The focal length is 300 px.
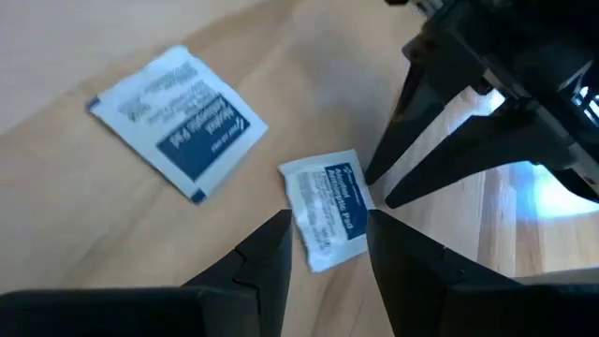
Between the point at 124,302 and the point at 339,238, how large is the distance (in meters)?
0.117

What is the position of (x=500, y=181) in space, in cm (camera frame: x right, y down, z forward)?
(16.6, 1.0, 25.7)

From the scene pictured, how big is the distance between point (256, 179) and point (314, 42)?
0.325ft

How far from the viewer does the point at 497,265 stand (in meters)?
0.213

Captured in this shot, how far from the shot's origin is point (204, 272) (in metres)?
0.063

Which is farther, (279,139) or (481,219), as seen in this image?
(481,219)

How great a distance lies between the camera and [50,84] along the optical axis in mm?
100

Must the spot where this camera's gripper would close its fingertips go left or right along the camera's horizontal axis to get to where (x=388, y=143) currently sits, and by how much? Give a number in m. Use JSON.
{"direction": "right", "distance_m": 0.032}

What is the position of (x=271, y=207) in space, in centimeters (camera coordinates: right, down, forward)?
(-1.4, 1.6, 13.1)

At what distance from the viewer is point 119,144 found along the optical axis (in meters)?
0.106

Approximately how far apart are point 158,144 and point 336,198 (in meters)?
0.084

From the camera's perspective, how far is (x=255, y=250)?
0.240 feet

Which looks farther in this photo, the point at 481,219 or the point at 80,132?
the point at 481,219

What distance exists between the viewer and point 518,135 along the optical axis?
133 mm

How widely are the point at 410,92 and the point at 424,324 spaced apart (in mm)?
110

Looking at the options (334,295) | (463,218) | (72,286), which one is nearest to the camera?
(72,286)

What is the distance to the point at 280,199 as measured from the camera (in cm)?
13.4

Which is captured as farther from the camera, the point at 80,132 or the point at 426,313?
the point at 80,132

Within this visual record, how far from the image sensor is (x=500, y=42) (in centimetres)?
12.8

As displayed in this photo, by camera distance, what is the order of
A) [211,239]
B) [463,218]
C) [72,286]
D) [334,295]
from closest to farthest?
[72,286]
[211,239]
[334,295]
[463,218]

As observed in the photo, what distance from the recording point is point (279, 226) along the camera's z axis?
90 millimetres

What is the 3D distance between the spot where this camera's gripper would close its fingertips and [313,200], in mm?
35

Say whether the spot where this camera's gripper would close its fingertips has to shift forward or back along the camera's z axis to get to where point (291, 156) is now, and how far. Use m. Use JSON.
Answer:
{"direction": "forward", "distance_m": 0.036}

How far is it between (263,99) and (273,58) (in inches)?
1.09

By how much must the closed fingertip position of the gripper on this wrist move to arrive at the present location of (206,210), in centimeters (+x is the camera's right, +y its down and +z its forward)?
(-4.8, -0.3, 0.6)

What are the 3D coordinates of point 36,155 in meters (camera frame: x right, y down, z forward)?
(-0.082, -0.004, 0.092)

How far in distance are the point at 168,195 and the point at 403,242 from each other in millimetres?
82
